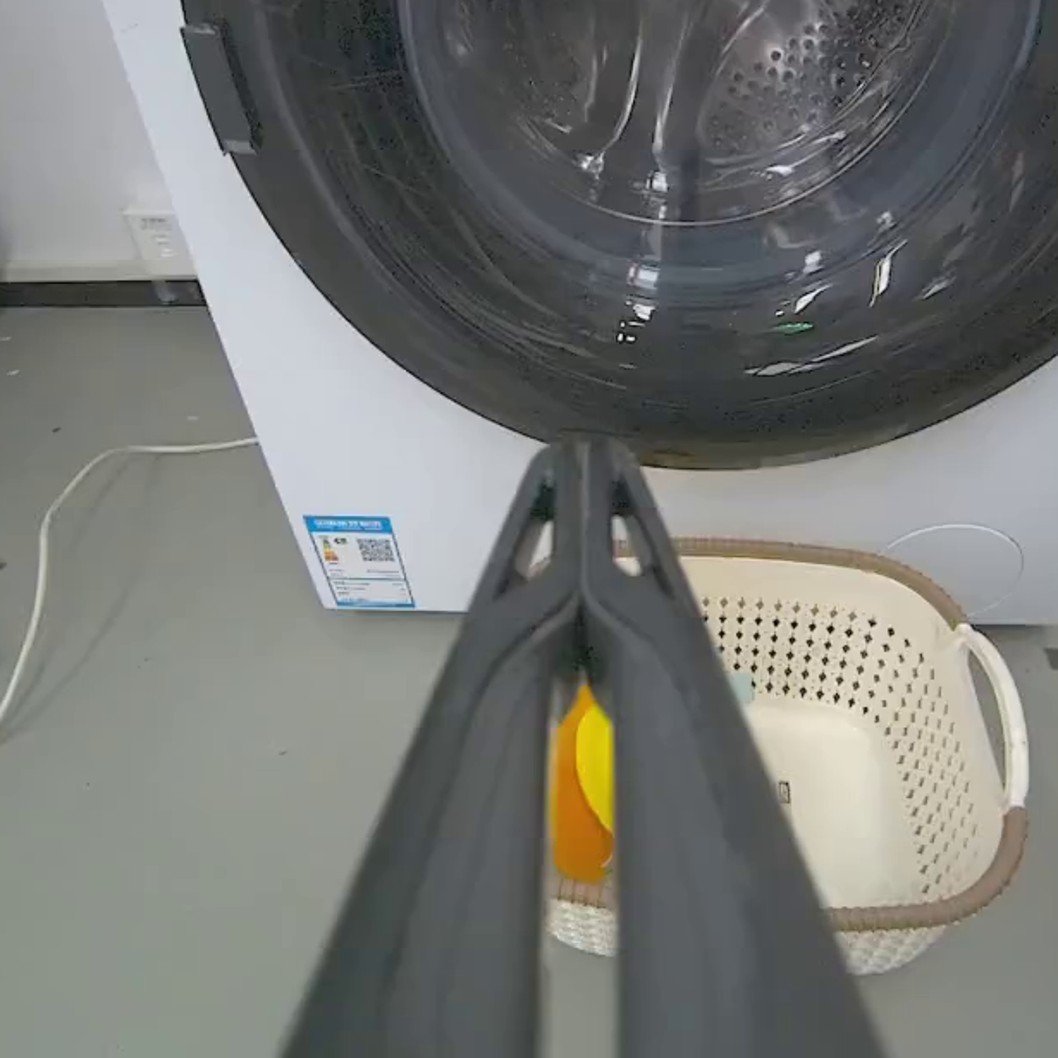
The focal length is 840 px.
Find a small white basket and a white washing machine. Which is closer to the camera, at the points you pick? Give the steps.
Small white basket: pixel (845, 633), depth ≈ 59.4 cm
White washing machine: pixel (723, 140), depth ≈ 47.3 cm
Comparison: 47.3 < 59.4
Closer: white washing machine
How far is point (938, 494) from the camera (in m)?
0.57
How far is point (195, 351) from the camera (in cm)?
111.4
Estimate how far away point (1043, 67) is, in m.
0.39
